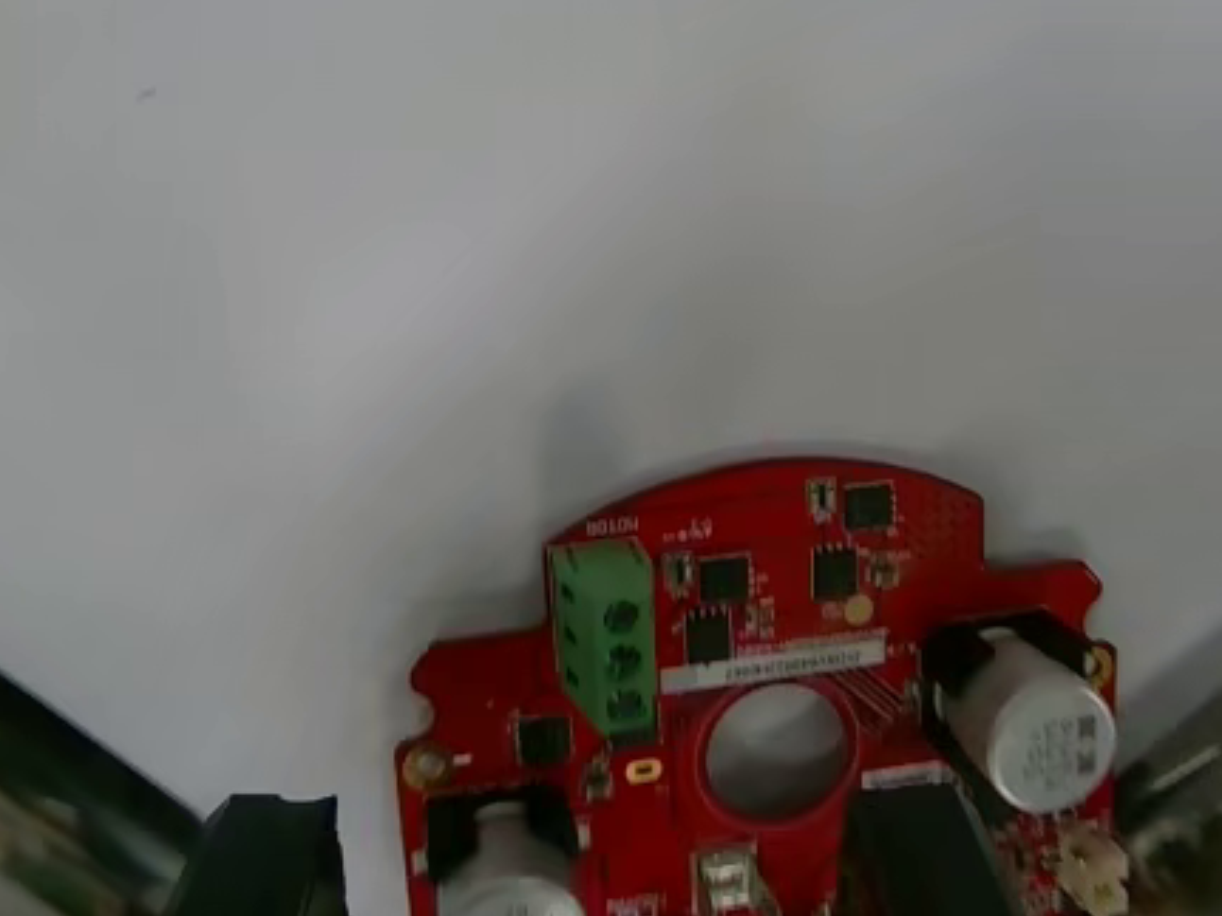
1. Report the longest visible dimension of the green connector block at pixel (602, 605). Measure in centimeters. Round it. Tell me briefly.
Roughly 2 cm.
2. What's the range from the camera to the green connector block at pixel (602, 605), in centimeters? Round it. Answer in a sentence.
The green connector block at pixel (602, 605) sits about 12 cm away.
